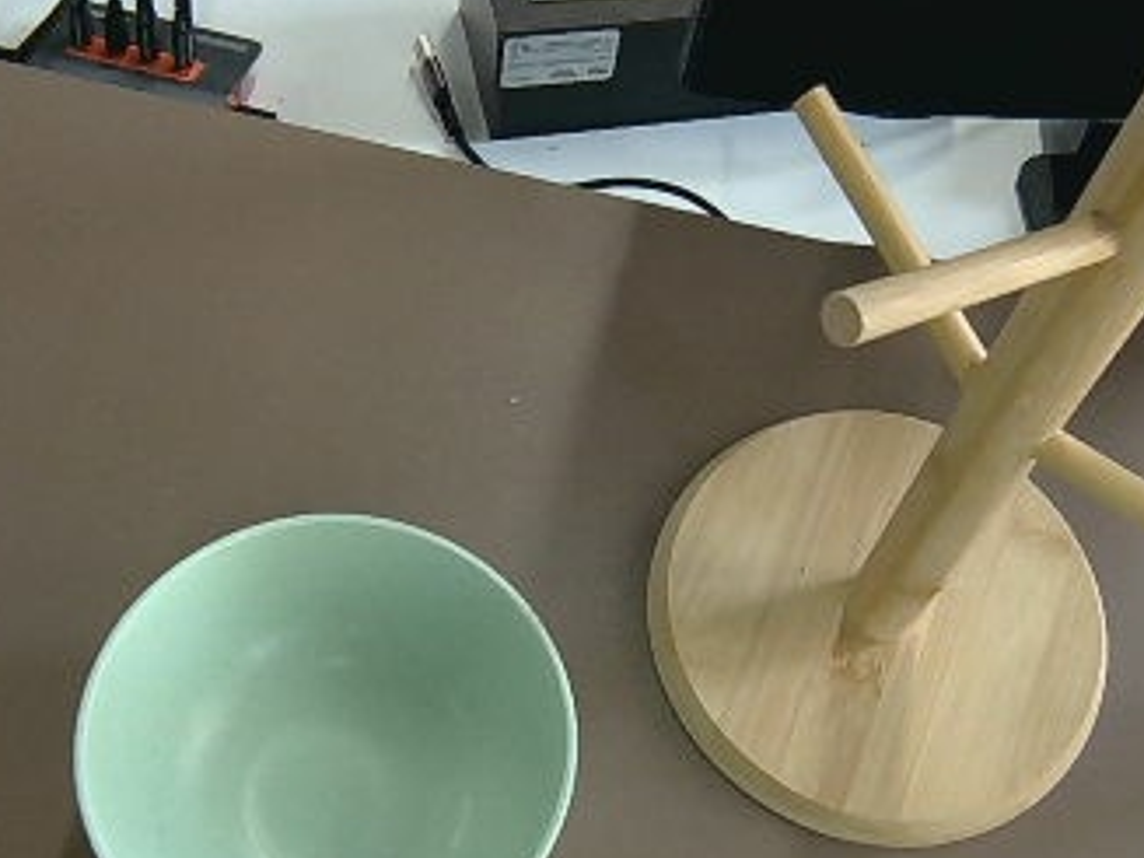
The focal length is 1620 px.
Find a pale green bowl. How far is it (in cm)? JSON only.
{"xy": [330, 712], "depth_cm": 48.4}
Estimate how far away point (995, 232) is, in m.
0.745
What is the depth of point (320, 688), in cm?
48.4
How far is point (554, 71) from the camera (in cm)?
70.4
